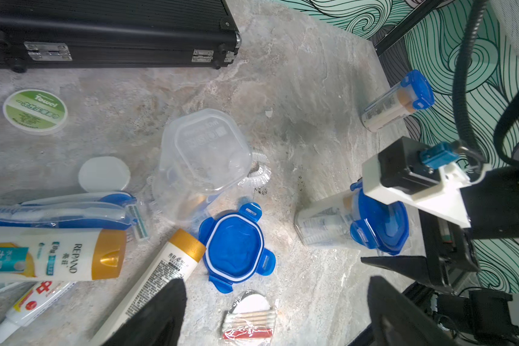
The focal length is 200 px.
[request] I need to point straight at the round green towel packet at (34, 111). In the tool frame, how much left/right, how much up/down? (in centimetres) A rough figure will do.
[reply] left 26; up 4
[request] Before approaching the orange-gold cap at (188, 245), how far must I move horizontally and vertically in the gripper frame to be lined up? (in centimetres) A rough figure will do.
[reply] left 10; down 10
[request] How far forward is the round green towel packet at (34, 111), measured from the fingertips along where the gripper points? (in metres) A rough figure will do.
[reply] 0.16
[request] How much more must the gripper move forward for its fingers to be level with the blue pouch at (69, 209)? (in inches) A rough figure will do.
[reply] 4
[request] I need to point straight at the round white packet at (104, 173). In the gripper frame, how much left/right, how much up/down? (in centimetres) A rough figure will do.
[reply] left 20; down 2
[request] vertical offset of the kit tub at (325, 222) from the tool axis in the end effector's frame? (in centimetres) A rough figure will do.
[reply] down 11
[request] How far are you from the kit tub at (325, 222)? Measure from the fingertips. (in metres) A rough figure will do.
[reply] 0.21
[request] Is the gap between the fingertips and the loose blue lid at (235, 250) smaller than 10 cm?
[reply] No.
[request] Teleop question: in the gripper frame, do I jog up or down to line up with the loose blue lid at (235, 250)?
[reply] down
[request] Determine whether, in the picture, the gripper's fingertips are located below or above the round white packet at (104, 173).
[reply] Below.
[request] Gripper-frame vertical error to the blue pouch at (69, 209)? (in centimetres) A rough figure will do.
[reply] down 3
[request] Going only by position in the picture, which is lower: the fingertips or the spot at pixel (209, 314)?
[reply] The spot at pixel (209, 314).
